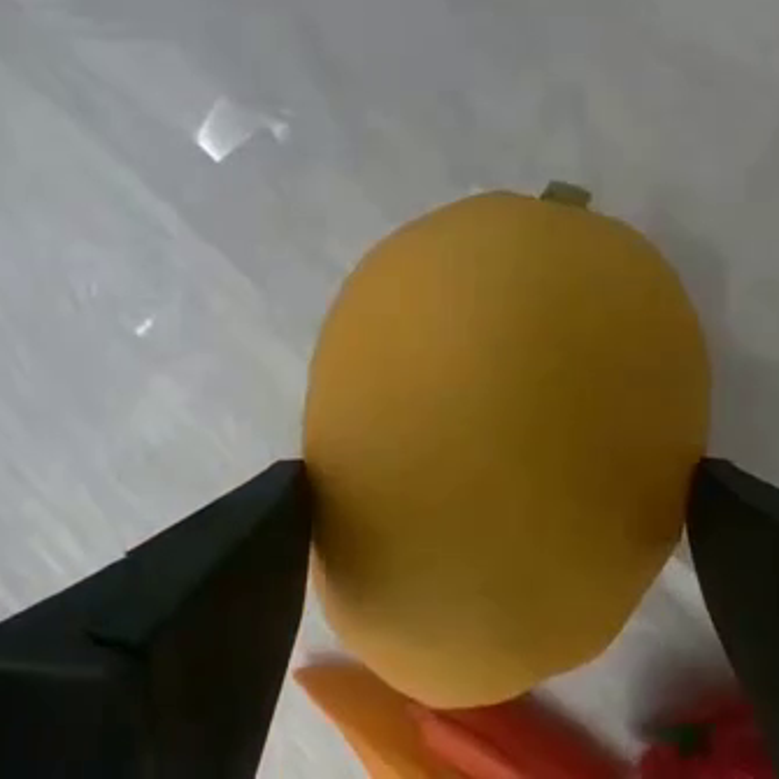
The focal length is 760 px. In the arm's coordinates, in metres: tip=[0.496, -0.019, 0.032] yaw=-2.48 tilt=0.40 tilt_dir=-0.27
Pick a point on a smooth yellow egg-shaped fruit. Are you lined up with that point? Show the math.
Smooth yellow egg-shaped fruit: at (512, 375)
Where the gripper would land: (512, 499)
Offset right in the image ≈ 0.003 m
Offset up in the image ≈ 0.019 m
Image right, in the arm's axes = (cos(yaw), sin(yaw)) = (cos(-2.48), sin(-2.48)) = (-0.789, -0.614)
Image up, in the arm's axes = (-sin(yaw), cos(yaw)) = (0.614, -0.789)
Move = offset right · image right + offset up · image up = 0.003 · (-0.789, -0.614) + 0.019 · (0.614, -0.789) = (0.009, -0.017) m
New position = tip + move = (0.496, -0.019) + (0.009, -0.017) = (0.505, -0.036) m
Length of the move = √(0.009² + (-0.017)²) = 0.019 m
Lined up (within 0.02 m)? 0.019 < 0.02, so yes
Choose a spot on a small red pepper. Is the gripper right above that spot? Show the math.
Small red pepper: at (708, 740)
Where the gripper would land: (512, 499)
Offset right in the image ≈ 0.030 m
Offset up in the image ≈ -0.045 m
Image right, in the arm's axes = (cos(yaw), sin(yaw)) = (cos(-2.48), sin(-2.48)) = (-0.789, -0.614)
Image up, in the arm's axes = (-sin(yaw), cos(yaw)) = (0.614, -0.789)
Move = offset right · image right + offset up · image up = 0.030 · (-0.789, -0.614) + (-0.045) · (0.614, -0.789) = (-0.051, 0.017) m
New position = tip + move = (0.496, -0.019) + (-0.051, 0.017) = (0.445, -0.002) m
Length of the move = √((-0.051)² + 0.017²) = 0.054 m
Lined up (within 0.02 m)? 0.054 ≥ 0.02, so no
